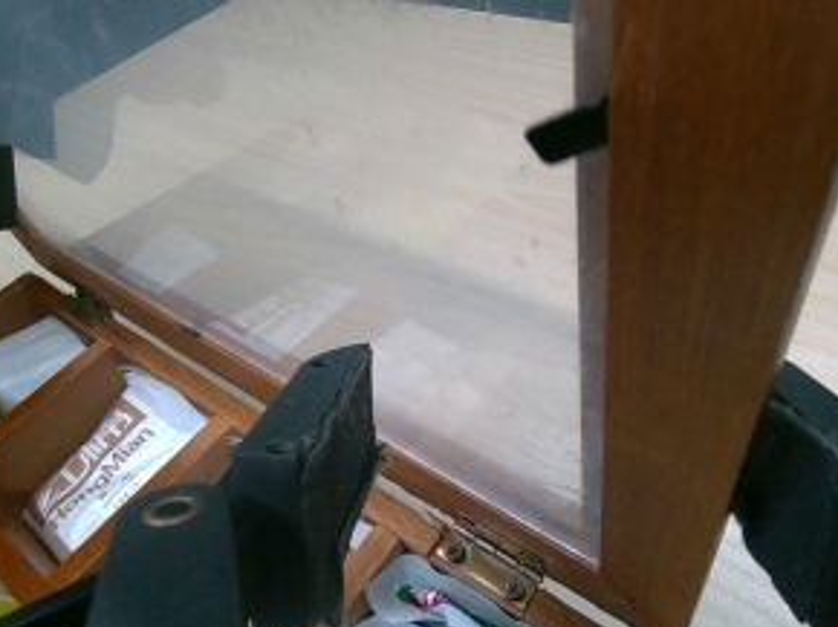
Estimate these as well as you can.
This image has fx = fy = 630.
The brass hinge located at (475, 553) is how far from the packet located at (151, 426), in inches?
Estimated: 4.8 in.
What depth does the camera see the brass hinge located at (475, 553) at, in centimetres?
14.2 cm.
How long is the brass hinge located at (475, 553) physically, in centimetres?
2.5 cm.
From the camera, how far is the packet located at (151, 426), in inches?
It's 7.9 in away.
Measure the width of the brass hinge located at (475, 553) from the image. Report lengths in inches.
Looks like 0.4 in.
